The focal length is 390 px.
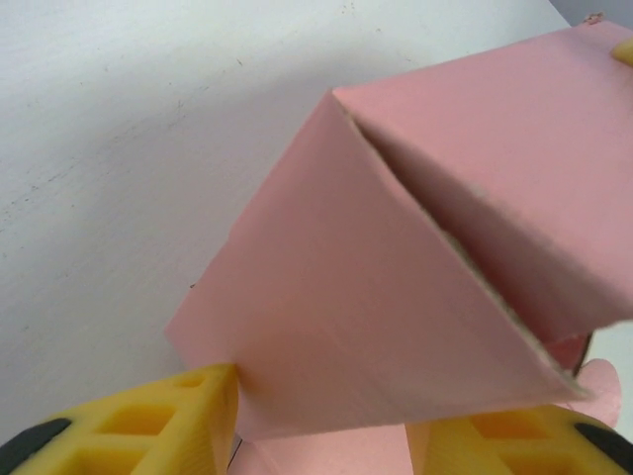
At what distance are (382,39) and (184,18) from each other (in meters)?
0.13

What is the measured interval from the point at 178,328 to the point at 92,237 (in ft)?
0.14

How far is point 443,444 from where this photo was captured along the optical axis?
6.4 centimetres

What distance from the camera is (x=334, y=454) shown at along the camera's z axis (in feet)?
0.45

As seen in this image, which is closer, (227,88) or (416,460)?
(416,460)

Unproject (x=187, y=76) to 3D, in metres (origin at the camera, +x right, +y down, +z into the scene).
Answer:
(-0.054, -0.069, 0.165)

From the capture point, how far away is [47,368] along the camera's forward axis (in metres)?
0.11

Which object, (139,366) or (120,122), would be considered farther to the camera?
(120,122)

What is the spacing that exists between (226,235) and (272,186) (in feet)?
0.28

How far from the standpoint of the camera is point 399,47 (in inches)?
10.01

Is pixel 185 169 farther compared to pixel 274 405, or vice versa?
pixel 185 169

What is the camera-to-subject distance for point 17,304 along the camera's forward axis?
0.358 feet

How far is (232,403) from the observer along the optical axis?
0.09m

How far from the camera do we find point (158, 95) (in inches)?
6.12

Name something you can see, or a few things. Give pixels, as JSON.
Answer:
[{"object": "paper box", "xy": [376, 297]}]

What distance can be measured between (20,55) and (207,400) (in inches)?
5.52

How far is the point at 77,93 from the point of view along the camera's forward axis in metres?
0.14

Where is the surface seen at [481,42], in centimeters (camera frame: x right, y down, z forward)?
(13.9, -16.2, 31.8)
